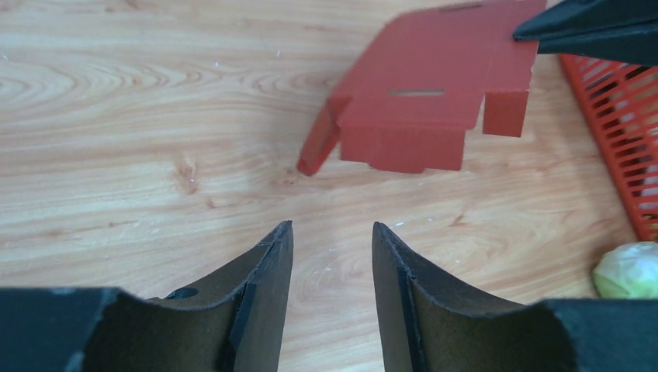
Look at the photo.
what's the real distance pixel <614, 287> to pixel <164, 106>
(Unit: centimeters) No need to be exact. Leave out the unit. Answer: 52
Of pixel <614, 287> and pixel <48, 257>, which lies nearer to the camera? Answer: pixel <48, 257>
Compute the depth of pixel <292, 313> in camera coordinates. (Unit: centimeters) No need to be exact. Leave out the unit. Answer: 29
Judge whether pixel <245, 176> lies more than 10 cm away from the camera. Write 1 for yes and 0 for no. Answer: 1
Looking at this photo, is pixel <638, 250> farther from the camera than pixel <164, 106>? Write 1 for yes and 0 for no. Answer: 1
Determine the distance from pixel <48, 257> to pixel <292, 313>. (Unit: centimeters) No need to be exact. Leave out the unit. Answer: 19
